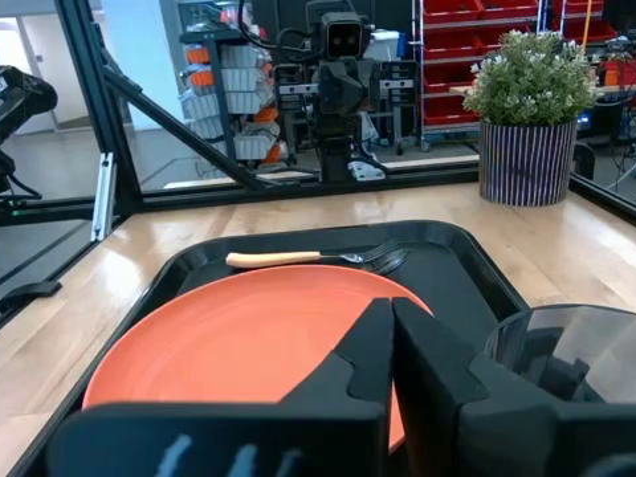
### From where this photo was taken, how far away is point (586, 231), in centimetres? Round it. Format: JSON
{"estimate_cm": 51}

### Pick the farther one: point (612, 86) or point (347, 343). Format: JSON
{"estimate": "point (612, 86)"}

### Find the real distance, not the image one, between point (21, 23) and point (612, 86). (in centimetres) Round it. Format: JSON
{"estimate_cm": 524}

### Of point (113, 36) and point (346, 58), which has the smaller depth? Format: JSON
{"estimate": "point (346, 58)"}

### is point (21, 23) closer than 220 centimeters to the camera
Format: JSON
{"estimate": false}

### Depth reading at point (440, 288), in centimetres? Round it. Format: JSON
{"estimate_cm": 42}

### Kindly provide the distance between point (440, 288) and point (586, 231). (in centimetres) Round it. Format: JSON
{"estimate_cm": 24}

